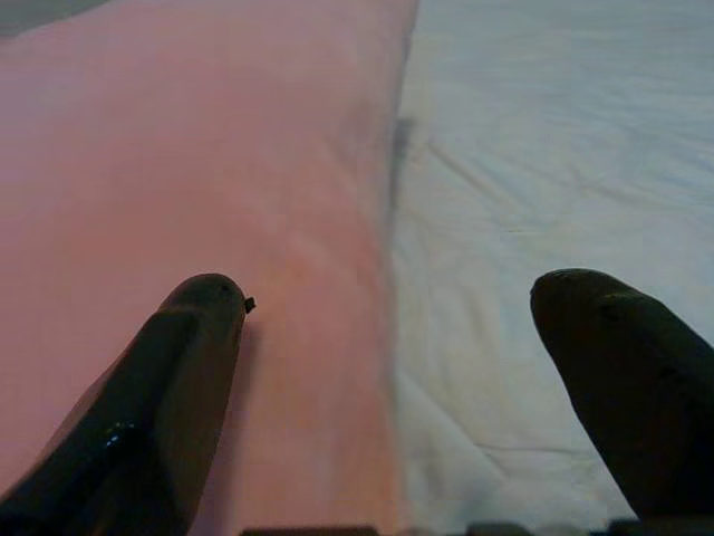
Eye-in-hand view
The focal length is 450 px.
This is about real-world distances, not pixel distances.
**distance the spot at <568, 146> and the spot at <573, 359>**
About 30.1 cm

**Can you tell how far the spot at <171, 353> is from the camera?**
About 6.8 cm

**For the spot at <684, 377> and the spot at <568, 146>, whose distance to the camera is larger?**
The spot at <568, 146>

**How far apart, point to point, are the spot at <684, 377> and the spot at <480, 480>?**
About 16.1 cm

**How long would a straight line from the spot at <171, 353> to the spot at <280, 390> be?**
About 4.6 cm

